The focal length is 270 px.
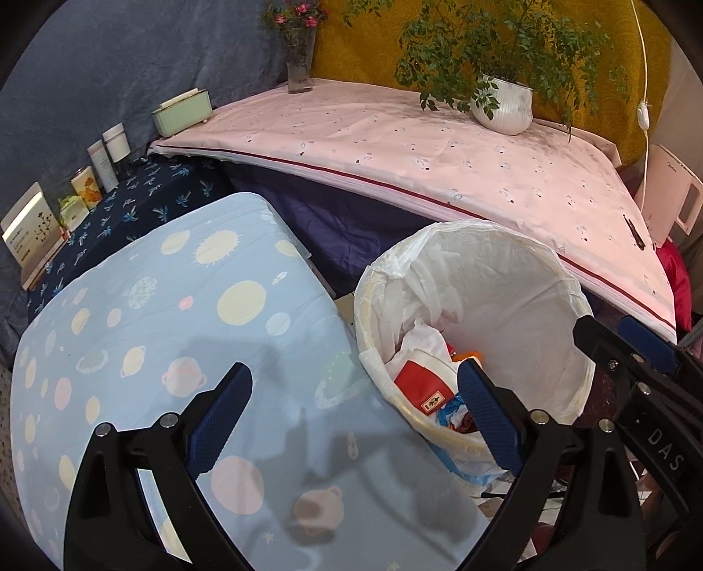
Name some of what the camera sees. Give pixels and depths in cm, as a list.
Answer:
- light blue cloth (145, 325): 23.9 cm

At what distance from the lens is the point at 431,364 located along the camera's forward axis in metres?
0.32

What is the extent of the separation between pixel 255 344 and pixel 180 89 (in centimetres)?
101.5

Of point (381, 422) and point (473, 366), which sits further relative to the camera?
point (381, 422)

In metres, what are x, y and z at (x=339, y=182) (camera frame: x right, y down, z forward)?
(-0.018, -0.148, 0.369)

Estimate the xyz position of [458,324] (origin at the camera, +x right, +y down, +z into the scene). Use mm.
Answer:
(169, 64, 408)

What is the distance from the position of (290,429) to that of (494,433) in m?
0.15

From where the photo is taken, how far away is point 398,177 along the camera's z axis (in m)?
0.33

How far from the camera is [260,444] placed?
171 mm

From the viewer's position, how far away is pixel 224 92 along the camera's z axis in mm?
786

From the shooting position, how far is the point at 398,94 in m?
0.73

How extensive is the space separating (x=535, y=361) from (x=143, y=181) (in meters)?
1.01

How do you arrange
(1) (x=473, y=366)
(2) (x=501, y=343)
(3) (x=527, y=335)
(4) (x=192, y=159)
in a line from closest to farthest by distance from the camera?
1. (1) (x=473, y=366)
2. (3) (x=527, y=335)
3. (2) (x=501, y=343)
4. (4) (x=192, y=159)

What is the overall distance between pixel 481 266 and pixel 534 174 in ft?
0.76

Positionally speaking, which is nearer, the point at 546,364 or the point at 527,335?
the point at 546,364

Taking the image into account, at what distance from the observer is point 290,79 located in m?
0.81

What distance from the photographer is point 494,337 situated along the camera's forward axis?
0.36 metres

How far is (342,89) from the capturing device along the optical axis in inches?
31.88
